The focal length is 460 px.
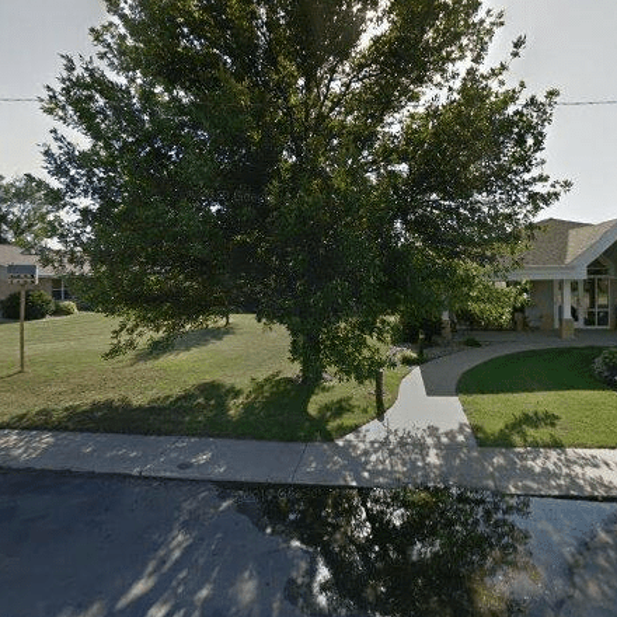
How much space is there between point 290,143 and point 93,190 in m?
4.00

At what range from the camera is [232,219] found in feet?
27.8

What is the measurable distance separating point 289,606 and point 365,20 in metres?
10.2

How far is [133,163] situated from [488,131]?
6.53m

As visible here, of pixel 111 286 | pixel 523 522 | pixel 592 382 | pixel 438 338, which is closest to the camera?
pixel 523 522

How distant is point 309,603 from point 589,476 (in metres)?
4.54

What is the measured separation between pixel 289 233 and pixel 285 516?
4.03m

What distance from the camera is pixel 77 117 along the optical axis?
8.93 meters

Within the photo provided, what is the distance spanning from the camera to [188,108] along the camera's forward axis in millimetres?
7858

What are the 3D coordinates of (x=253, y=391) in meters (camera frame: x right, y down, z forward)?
(-1.32, 2.01, 11.75)

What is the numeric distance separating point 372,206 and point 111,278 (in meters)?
4.90

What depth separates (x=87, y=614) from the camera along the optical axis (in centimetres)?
431

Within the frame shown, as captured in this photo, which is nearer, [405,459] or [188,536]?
[188,536]

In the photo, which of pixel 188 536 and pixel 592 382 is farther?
pixel 592 382

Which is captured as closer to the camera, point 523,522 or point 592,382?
point 523,522

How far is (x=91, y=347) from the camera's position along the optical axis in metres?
19.4

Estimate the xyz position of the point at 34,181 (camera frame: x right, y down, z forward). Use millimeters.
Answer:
(-5257, -2499, 9201)

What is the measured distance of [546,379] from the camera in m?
11.8

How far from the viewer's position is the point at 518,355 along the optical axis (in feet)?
49.4

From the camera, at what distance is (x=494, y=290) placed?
10046 mm

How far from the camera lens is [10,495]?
6.76 m

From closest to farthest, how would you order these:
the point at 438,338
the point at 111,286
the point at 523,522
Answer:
1. the point at 523,522
2. the point at 111,286
3. the point at 438,338

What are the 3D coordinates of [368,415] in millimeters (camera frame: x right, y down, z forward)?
(1250, 2139, 9489)
